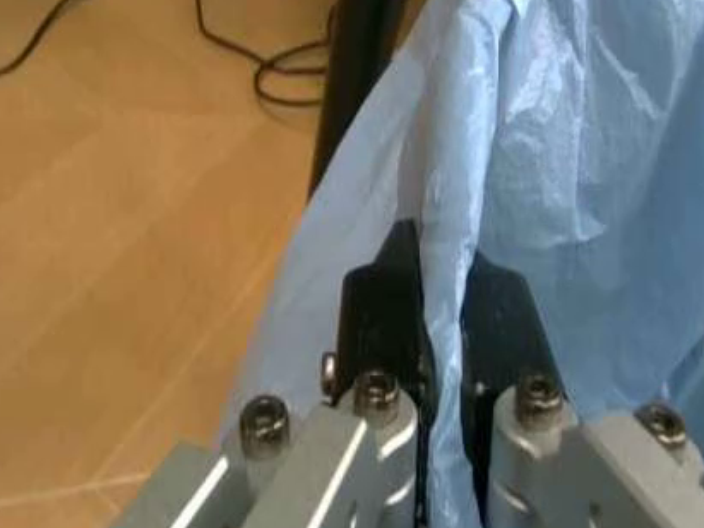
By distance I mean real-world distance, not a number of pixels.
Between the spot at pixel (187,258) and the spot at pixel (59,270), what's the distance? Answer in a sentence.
The estimated distance from the spot at pixel (59,270) to the spot at pixel (187,258) is 5.5 inches.
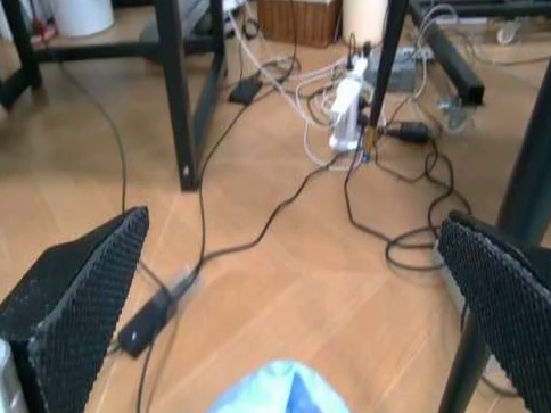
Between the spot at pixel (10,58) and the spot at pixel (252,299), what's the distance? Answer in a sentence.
The estimated distance from the spot at pixel (252,299) to the spot at pixel (10,58) is 78.6 inches.
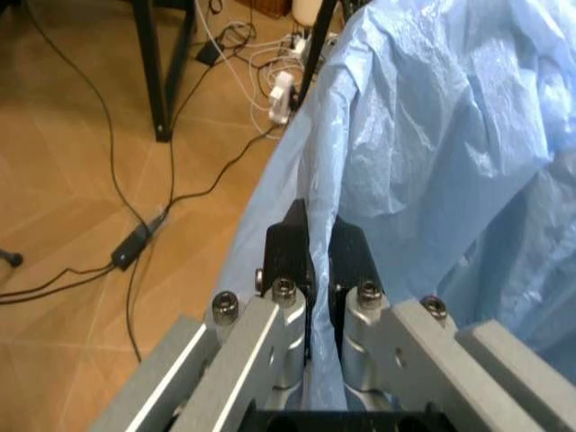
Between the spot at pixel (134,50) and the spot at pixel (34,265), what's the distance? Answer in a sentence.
The estimated distance from the spot at pixel (34,265) to the spot at pixel (134,50) is 37.3 inches.
